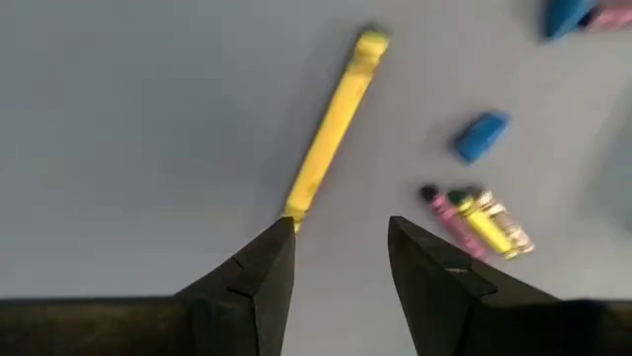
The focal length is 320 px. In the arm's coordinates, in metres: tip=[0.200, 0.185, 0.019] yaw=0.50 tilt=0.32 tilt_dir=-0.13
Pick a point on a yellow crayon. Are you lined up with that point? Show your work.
Yellow crayon: at (331, 129)
Spot straight below the gripper: (325, 190)
Gap right in the picture: about 0.000 m
Gap up in the picture: about 0.029 m
Picture right, in the arm's axes = (cos(yaw), sin(yaw)) = (cos(0.50), sin(0.50)) = (0.878, 0.479)
Picture up, in the arm's axes = (-sin(yaw), cos(yaw)) = (-0.479, 0.878)
Move = gap right * picture right + gap up * picture up = 0.000 * (0.878, 0.479) + 0.029 * (-0.479, 0.878) = (-0.014, 0.025) m
Target = tip + move = (0.200, 0.185) + (-0.014, 0.025) = (0.186, 0.210) m
Distance to move = sqrt((-0.014)^2 + 0.025^2) = 0.029 m
Lined up (within 0.02 m)? 0.029 >= 0.02, so no
